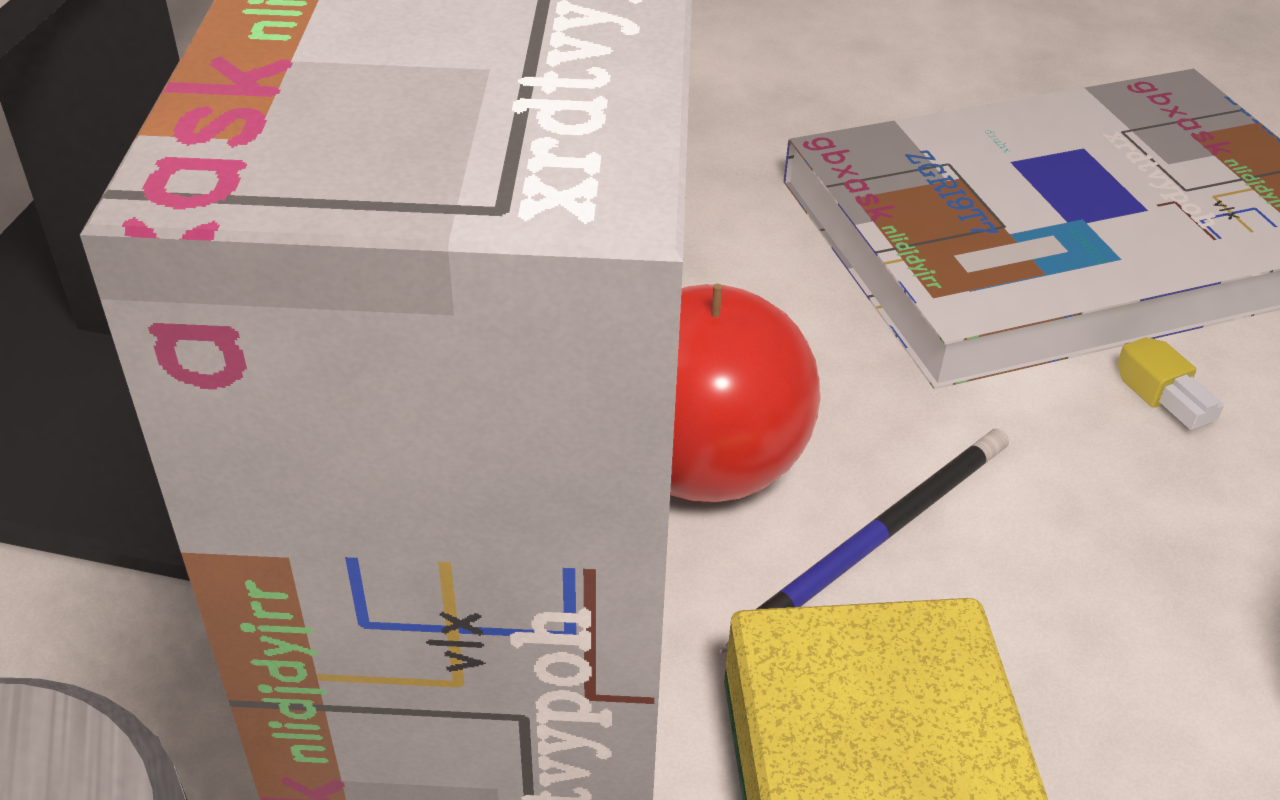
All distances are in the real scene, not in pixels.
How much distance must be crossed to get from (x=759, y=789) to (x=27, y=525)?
0.724 ft

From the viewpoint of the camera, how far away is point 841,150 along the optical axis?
51.7 centimetres

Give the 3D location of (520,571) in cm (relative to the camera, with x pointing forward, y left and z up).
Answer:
(17.0, 1.5, -2.1)

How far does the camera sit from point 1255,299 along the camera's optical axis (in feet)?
1.57

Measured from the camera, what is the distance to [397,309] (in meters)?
0.14

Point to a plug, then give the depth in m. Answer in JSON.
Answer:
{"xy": [1167, 381], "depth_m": 0.440}

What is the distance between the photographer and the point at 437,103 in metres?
0.15

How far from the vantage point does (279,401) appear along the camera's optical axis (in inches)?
5.95

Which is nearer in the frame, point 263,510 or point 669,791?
point 263,510

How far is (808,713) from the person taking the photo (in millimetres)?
324

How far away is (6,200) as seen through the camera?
517mm

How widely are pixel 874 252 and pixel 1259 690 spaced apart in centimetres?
18.7

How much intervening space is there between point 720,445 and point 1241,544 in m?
0.16

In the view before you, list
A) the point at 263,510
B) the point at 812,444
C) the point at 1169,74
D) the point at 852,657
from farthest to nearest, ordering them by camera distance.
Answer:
the point at 1169,74 → the point at 812,444 → the point at 852,657 → the point at 263,510

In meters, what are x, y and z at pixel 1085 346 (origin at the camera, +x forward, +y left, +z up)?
(0.466, -0.152, 0.018)

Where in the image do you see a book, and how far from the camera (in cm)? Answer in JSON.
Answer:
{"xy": [1051, 221], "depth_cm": 48.7}

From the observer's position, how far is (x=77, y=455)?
0.41 m

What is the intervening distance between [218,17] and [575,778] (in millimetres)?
116

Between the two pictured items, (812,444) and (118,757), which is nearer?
(118,757)
